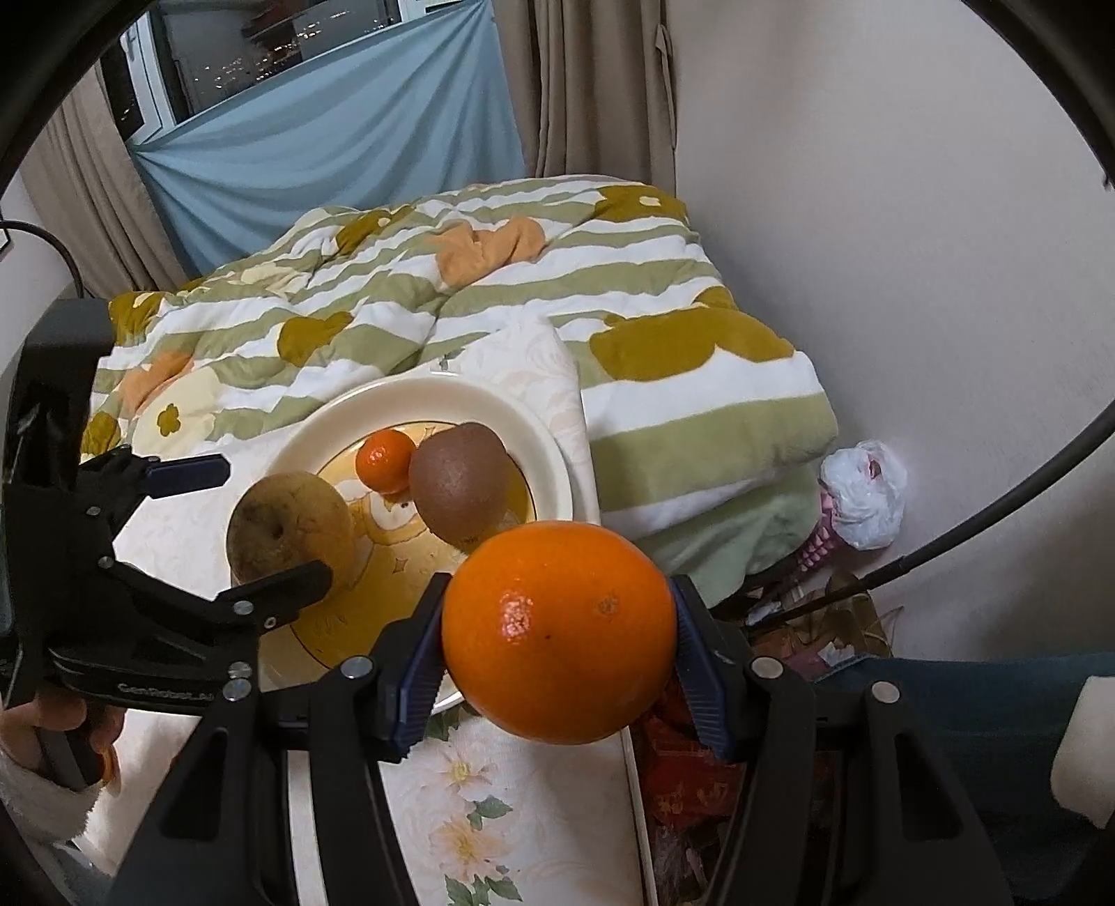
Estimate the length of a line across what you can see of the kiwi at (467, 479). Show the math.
True size ~ 5.3 cm
Edges: (416, 508), (509, 456)
Size in the image = sqrt((509 - 416)**2 + (508 - 456)**2) = 107 px
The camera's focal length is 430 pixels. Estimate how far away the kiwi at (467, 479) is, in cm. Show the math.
Depth = focal length * true size / size in the image = 430 * 5.3 / 107 = 21.3 cm
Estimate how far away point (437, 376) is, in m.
0.249
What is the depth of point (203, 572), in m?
0.227
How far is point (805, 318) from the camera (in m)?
0.639
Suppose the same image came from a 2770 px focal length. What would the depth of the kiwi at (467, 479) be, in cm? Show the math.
Depth = focal length * true size / size in the image = 2770 * 5.3 / 107 = 137.2 cm
